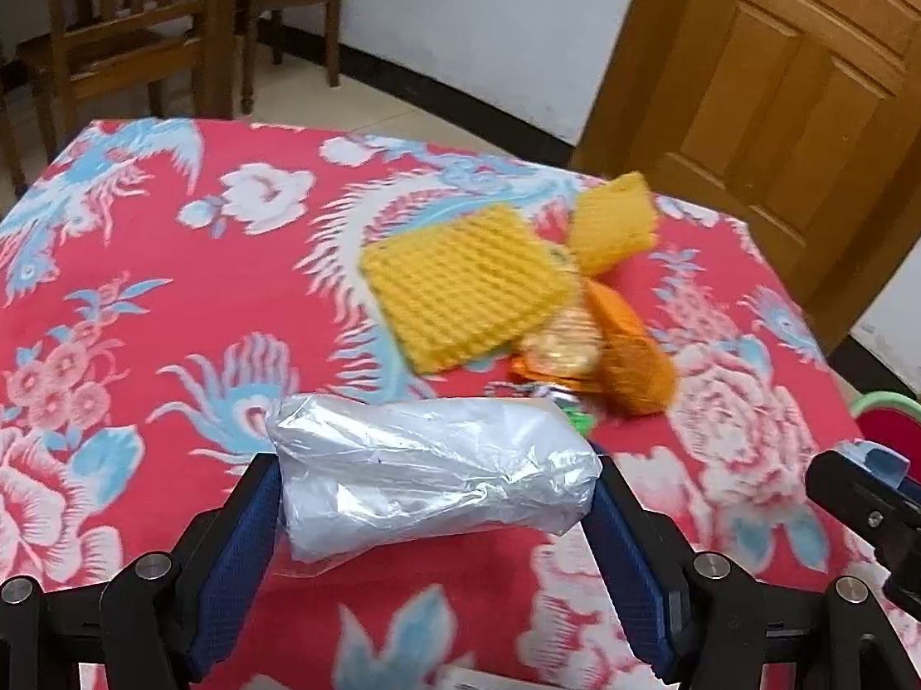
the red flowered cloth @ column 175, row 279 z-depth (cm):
23.5
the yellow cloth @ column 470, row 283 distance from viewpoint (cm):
23.7
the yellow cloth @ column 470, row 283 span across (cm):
8.4
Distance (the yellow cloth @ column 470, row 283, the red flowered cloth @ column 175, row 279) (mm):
148
